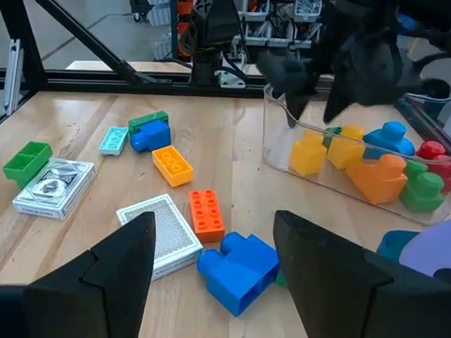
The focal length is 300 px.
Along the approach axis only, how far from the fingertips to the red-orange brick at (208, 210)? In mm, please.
211 millimeters

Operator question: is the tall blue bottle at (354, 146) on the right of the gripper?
Not found

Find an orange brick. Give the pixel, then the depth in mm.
(171, 164), 409 millimeters

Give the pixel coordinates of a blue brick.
(240, 268)

